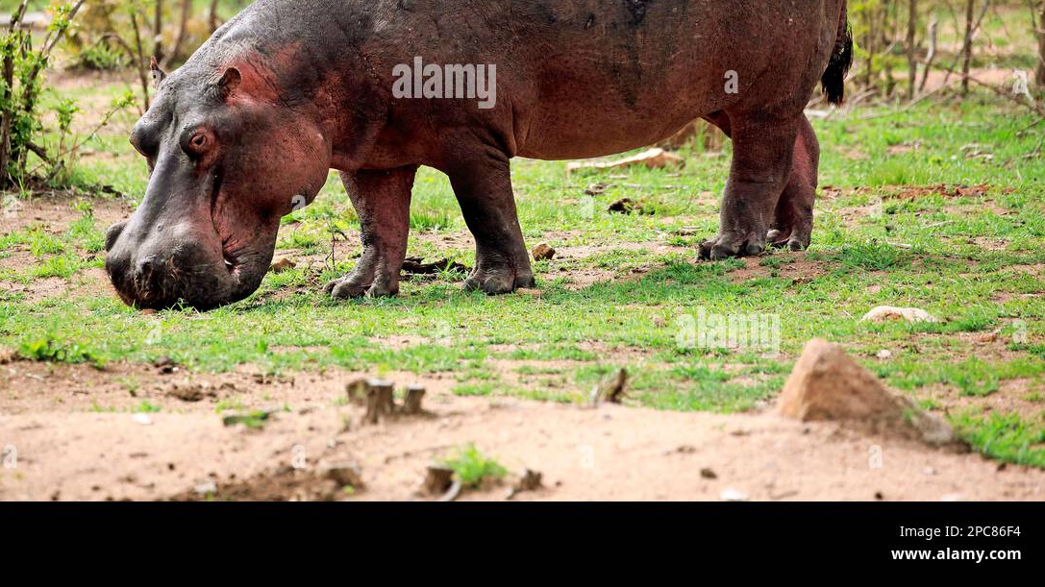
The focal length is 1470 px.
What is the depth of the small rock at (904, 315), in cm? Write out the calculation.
Edges: (862, 316), (938, 318)
True size ≈ 36.0 cm
Size in the image = √((938 − 862)² + (318 − 316)²) = 76 px
Distance = focal length × true size ÷ size in the image = 1470 × 36.0 ÷ 76 = 696.3 cm
